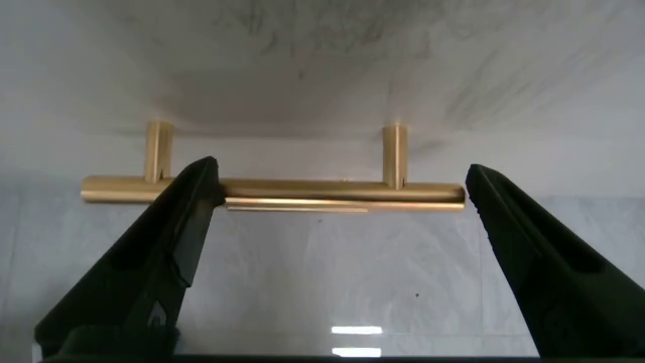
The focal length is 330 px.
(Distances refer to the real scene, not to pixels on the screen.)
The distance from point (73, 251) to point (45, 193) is four inches.
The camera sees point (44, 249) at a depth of nineteen inches.
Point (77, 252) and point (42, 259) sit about two inches from each other.
